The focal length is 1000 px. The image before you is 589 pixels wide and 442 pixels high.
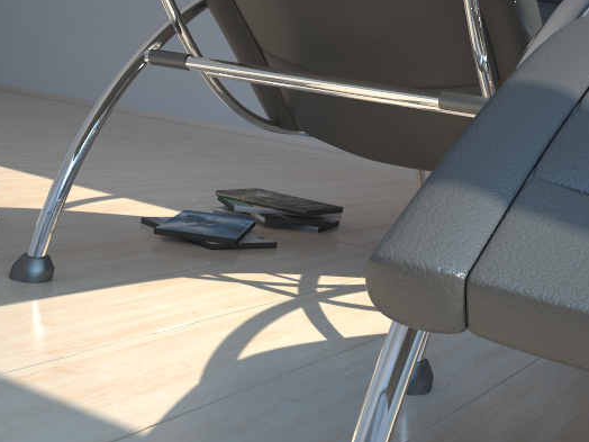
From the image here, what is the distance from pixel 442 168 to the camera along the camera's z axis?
70 cm

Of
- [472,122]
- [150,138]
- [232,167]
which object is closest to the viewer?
[472,122]

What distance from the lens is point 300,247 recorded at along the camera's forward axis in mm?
2458

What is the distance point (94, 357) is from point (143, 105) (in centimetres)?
456

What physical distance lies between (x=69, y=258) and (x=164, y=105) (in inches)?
151

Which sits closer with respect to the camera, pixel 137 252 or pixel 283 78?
pixel 283 78

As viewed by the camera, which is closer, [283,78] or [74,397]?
[74,397]

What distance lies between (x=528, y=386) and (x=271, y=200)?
1.35 m

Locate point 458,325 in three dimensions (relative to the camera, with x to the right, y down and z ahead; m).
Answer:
(0.10, 0.06, 0.60)

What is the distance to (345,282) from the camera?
213 cm

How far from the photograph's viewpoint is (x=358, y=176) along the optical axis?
423 centimetres

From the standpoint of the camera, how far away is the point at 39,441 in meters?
1.14

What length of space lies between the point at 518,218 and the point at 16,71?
6.13 meters

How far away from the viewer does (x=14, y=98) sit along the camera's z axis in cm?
599

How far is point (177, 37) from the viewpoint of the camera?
226 inches

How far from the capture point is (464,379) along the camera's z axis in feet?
5.05

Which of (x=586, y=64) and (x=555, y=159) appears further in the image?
(x=586, y=64)

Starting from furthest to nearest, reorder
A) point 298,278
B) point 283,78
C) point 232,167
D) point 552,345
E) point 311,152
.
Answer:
point 311,152 > point 232,167 > point 298,278 > point 283,78 > point 552,345

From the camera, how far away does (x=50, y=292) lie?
1771mm

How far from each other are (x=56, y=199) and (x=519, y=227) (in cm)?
136

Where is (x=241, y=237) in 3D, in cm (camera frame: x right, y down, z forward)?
(-13, 4, 240)

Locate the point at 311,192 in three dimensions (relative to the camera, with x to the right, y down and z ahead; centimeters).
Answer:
(6, -10, 350)

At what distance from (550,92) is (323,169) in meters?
3.53
